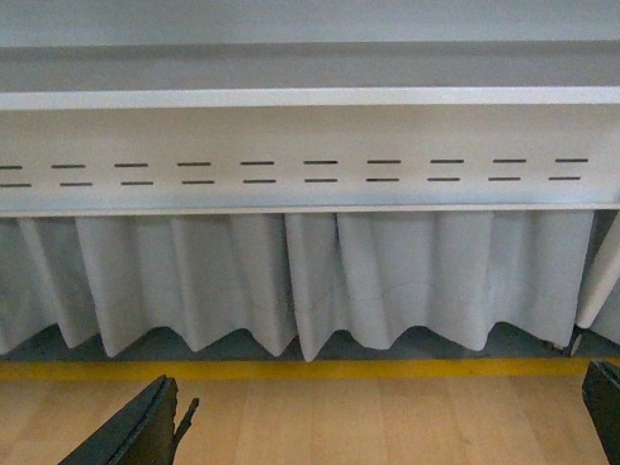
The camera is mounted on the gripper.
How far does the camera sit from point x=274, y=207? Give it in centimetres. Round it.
76 cm.

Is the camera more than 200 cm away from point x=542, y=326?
No.

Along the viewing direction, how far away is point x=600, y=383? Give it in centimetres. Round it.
9 cm.

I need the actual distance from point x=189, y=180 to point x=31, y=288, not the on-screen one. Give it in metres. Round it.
0.41 m.

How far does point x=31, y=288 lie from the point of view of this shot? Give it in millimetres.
921 mm.

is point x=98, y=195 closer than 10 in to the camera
No.

